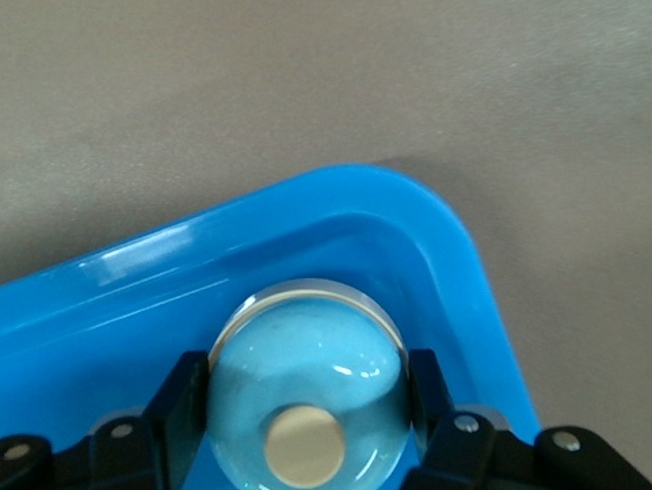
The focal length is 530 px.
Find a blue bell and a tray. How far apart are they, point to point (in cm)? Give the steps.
Blue bell: at (304, 397), depth ~ 13.6 cm
Tray: at (434, 220), depth ~ 14.5 cm
Offset in the image plane ~ 5.7 cm
Depth offset = 14.5 - 13.6 = 0.9 cm
Distance = sqrt(offset in the image plane**2 + depth offset**2) = sqrt(5.7**2 + 0.9**2) = 5.8 cm
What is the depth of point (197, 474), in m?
0.186
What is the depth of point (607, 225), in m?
0.173
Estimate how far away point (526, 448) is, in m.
0.111
